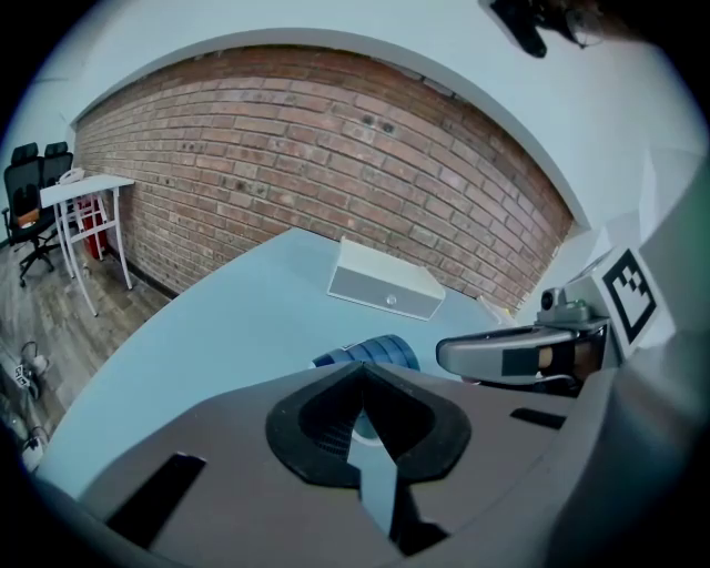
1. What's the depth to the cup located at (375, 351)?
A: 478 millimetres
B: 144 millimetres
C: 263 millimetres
B
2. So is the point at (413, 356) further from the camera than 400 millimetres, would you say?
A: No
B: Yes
A
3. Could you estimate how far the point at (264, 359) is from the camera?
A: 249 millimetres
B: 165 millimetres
B
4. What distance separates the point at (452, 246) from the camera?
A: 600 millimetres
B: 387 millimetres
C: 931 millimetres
A
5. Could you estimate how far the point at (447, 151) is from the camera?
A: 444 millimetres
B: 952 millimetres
A
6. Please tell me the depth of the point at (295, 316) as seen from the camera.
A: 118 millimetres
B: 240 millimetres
B
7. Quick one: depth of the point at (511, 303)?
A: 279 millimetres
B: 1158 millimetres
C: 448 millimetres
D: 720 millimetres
D
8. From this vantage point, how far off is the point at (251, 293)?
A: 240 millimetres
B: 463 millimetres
A
